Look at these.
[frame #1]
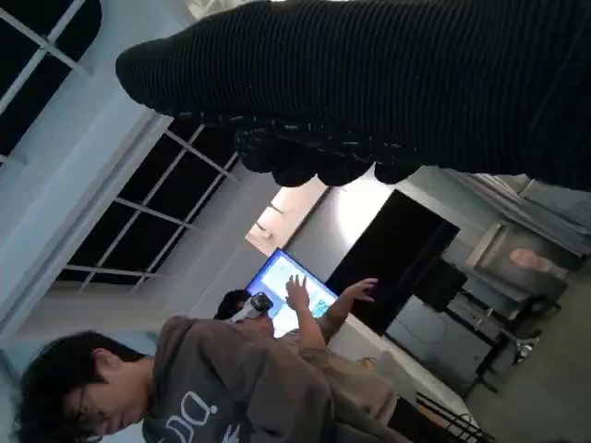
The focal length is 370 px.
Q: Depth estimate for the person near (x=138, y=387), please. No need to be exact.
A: 709 mm.
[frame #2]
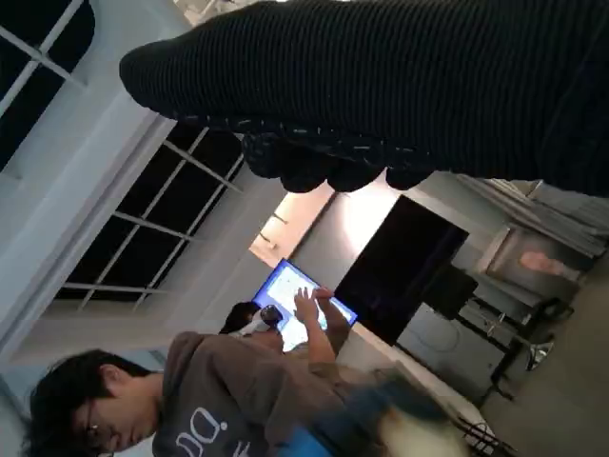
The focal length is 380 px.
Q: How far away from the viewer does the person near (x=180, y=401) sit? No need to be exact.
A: 726 mm.
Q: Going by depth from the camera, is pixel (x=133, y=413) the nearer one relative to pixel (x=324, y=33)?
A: No.
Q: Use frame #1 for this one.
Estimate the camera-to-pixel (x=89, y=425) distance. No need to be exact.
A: 645 mm.
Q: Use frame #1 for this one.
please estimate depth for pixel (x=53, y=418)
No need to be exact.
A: 622 mm.
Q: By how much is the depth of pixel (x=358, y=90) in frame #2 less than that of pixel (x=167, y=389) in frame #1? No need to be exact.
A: 634 mm.
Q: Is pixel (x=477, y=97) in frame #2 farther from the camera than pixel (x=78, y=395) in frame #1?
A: No.
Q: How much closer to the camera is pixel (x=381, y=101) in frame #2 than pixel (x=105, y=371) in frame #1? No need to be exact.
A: 619 mm.
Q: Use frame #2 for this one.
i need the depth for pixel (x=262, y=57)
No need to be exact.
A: 73 mm.
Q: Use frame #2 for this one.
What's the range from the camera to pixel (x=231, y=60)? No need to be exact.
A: 76 mm.
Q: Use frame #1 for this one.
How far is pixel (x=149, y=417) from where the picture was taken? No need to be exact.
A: 711 mm.
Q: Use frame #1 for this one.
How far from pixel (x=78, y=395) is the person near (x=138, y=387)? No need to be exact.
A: 103 mm.
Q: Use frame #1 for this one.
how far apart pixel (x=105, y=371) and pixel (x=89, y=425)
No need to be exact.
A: 87 mm.
